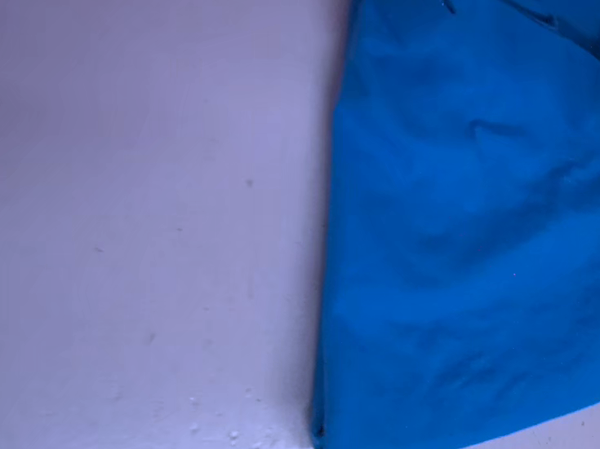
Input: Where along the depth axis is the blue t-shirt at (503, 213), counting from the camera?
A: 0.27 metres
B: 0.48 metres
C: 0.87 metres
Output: A: 0.27 metres
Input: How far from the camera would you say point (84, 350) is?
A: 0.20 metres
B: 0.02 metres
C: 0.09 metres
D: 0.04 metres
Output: A: 0.20 metres
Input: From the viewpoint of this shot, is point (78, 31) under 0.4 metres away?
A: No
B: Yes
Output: B: Yes
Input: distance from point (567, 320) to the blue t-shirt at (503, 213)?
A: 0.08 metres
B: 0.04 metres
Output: A: 0.08 metres
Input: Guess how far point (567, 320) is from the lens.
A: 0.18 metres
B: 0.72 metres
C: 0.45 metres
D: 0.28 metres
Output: D: 0.28 metres
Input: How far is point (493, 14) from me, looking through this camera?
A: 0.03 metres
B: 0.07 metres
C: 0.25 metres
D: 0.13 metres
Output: C: 0.25 metres
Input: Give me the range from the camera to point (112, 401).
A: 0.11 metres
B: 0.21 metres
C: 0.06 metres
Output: B: 0.21 metres
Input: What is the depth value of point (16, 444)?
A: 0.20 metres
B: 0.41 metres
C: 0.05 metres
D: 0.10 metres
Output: A: 0.20 metres
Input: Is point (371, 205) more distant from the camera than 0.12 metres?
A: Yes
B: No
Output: A: Yes
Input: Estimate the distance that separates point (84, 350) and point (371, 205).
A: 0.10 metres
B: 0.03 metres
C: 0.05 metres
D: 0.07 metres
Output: A: 0.10 metres
